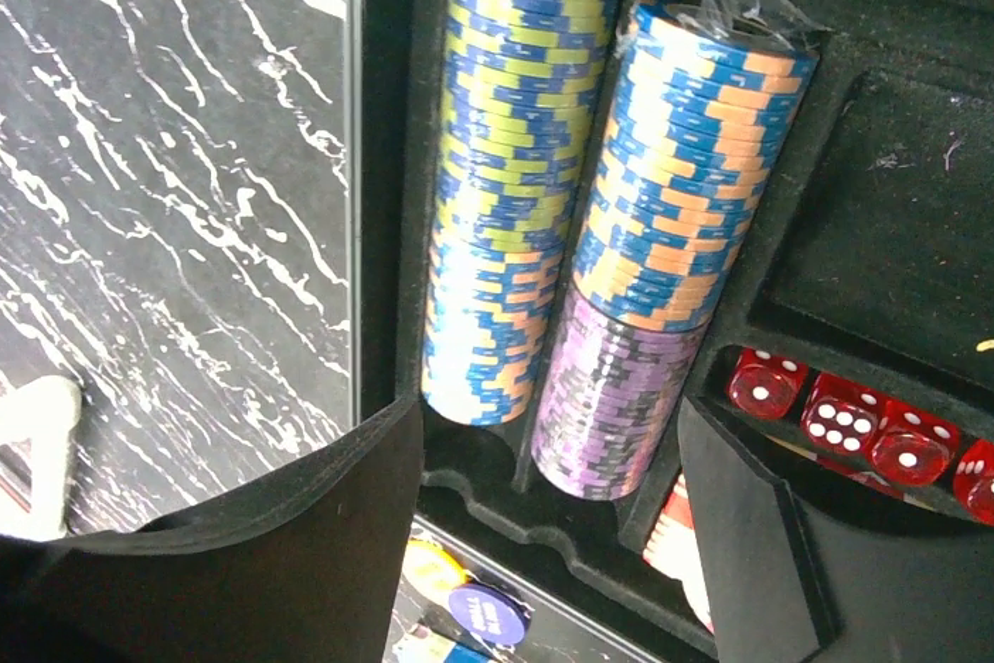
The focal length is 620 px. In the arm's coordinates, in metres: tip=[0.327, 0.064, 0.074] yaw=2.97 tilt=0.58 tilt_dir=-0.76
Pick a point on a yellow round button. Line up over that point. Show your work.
Yellow round button: pixel (432, 571)
Spot straight below the gripper: (571, 353)
Error right in the image ≈ -0.106 m
Error up in the image ≈ -0.209 m
Image right, in the arm's axes = (cos(yaw), sin(yaw)) = (cos(2.97), sin(2.97)) = (-0.985, 0.171)
Image up, in the arm's axes = (-sin(yaw), cos(yaw)) = (-0.171, -0.985)
Move = error right × image right + error up × image up = -0.106 × (-0.985, 0.171) + (-0.209) × (-0.171, -0.985) = (0.140, 0.188) m
New position = tip + move = (0.327, 0.064) + (0.140, 0.188) = (0.467, 0.252) m
Length of the move = √(0.140² + 0.188²) = 0.234 m
Already lined up (within 0.02 m)? 0.234 ≥ 0.02, so no
